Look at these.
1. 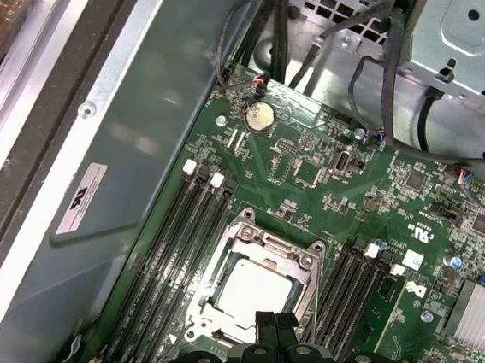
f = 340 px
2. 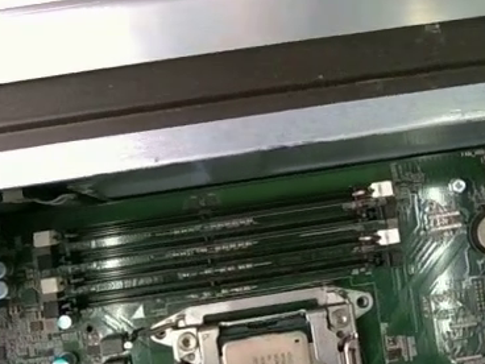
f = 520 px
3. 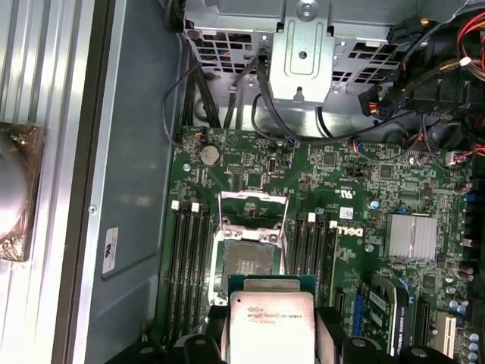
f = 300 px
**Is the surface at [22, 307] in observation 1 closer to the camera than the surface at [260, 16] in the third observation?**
yes

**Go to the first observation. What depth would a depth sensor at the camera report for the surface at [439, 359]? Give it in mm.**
237 mm

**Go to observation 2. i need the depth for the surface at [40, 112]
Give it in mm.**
94 mm

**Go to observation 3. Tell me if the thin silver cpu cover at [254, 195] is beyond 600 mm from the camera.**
no

